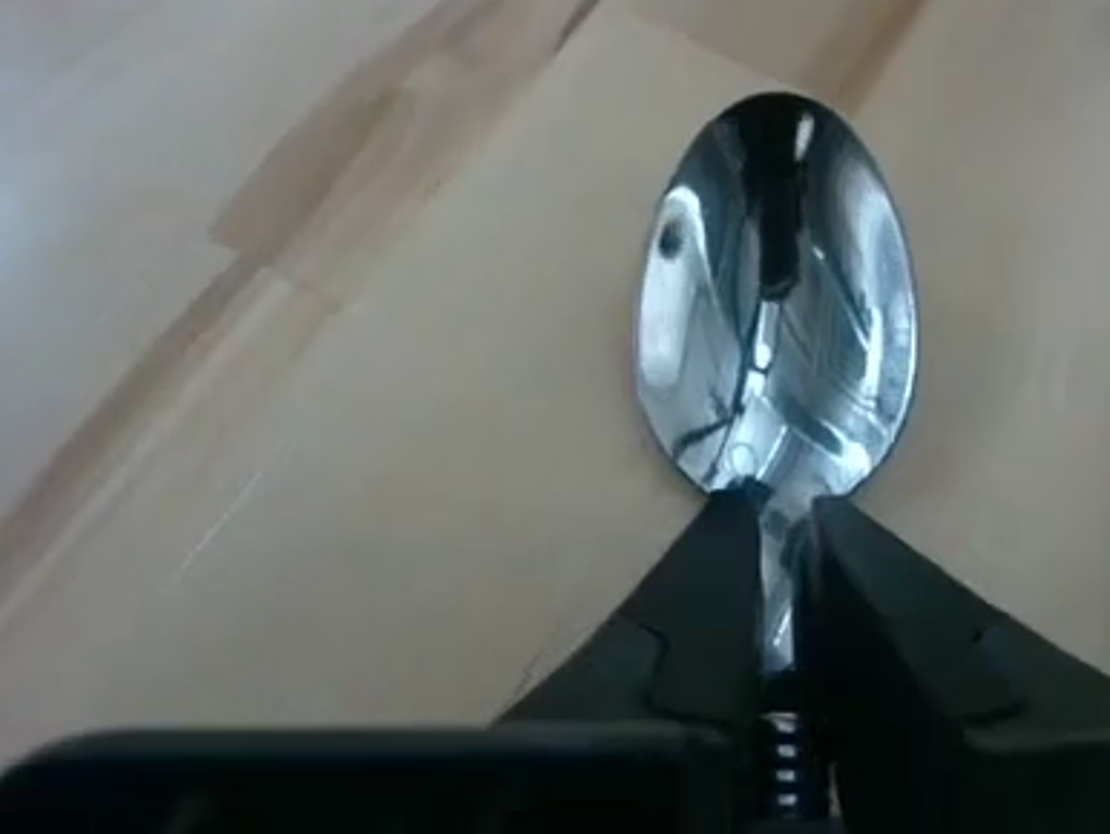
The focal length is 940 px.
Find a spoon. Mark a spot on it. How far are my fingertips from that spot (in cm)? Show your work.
Where the fingertips would meet: at (781, 534), depth ≈ 11.0 cm
Spoon: at (780, 291), depth ≈ 9.7 cm
Ahead = object depth - fingertip depth = 9.7 - 11.0 = -1.3 cm
Right of the fingertips ≈ -0.1 cm
Down from the fingertips ≈ -2.7 cm
Total distance = √(ahead² + right² + down²) = √((-1.3)² + (-0.1)² + (-2.7)²) = 3.0 cm
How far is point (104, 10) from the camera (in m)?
0.11
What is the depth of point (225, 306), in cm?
10.0
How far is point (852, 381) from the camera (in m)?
0.09
